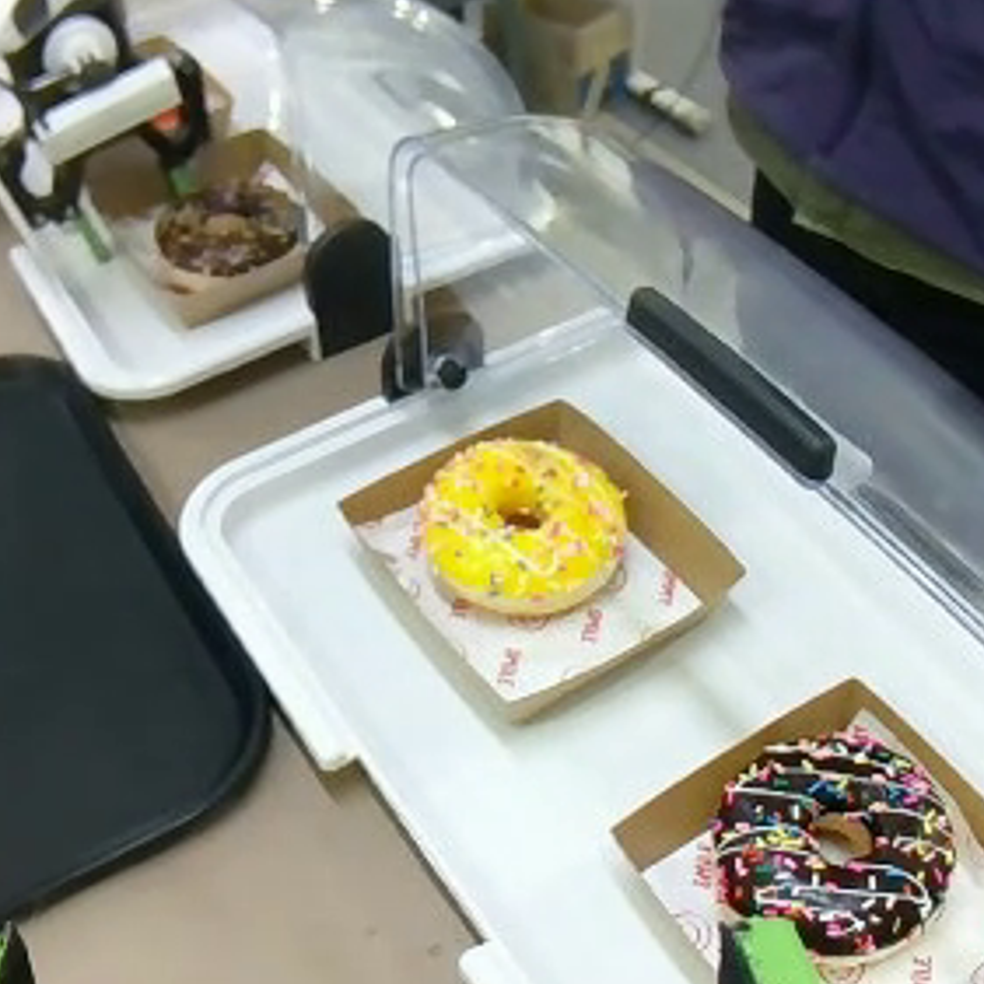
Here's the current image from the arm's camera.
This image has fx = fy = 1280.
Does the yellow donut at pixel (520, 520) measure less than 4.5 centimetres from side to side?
no
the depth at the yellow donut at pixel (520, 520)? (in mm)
Its depth is about 588 millimetres.
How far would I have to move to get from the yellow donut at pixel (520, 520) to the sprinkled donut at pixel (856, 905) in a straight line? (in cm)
I'd say 23.9 centimetres.
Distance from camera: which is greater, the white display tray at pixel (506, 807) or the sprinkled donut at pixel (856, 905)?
My answer is the white display tray.
